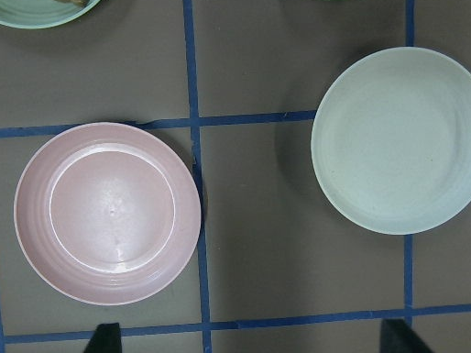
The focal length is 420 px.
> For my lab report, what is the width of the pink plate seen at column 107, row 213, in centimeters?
Approx. 20.6 centimeters.
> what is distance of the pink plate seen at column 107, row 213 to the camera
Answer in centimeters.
Approx. 48.9 centimeters.
